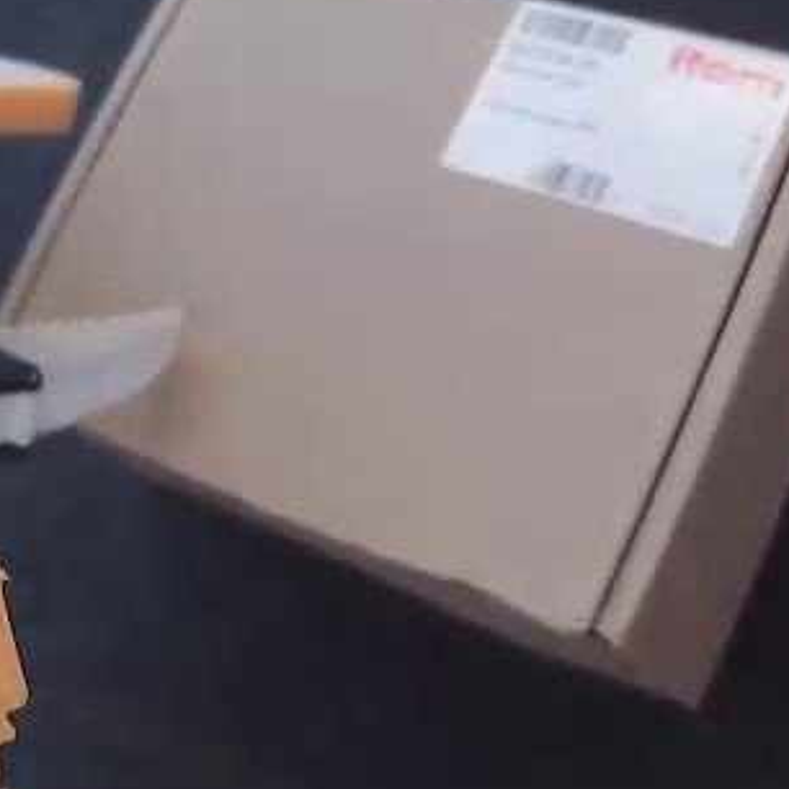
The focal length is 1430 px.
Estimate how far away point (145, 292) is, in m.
0.314
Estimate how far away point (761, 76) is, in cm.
28.5
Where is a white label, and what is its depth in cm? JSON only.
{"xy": [617, 112], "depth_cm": 29.0}
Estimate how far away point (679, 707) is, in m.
0.334
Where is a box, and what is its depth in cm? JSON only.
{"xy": [442, 284], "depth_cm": 28.7}
